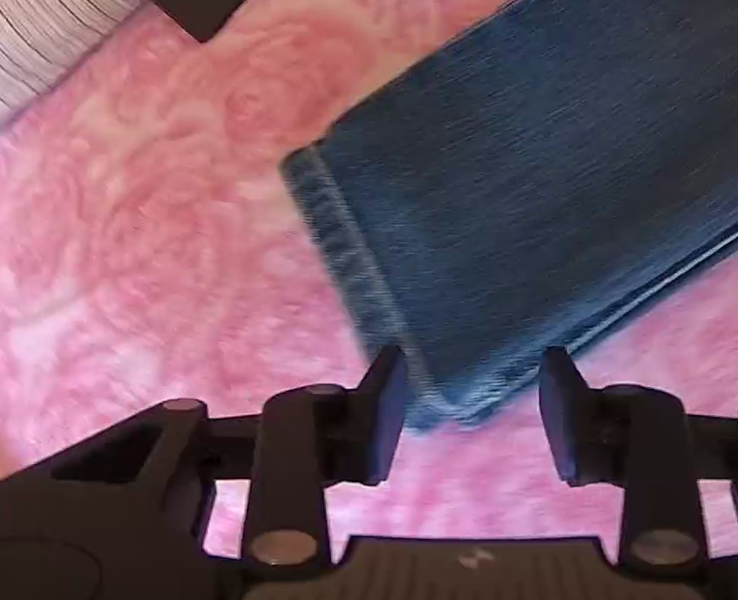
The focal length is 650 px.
Compute the depth of the point at (734, 120) in camera coordinates. Use cm.
21.4 cm
Calculate the distance from the pink blanket @ (52, 276) to the jeans @ (706, 102). Use cm.
38.0 cm
what depth is the jeans @ (706, 102) at
Use cm.
22.1 cm
How far is the point at (186, 480) from me, looking through this camera (cm)?
8.8 cm
What is the true 3D distance from the point at (721, 363) to the point at (670, 259) (cm)?
4.1 cm
What depth would a depth sensor at the camera report for the pink blanket @ (52, 276) (cm)?
38.7 cm
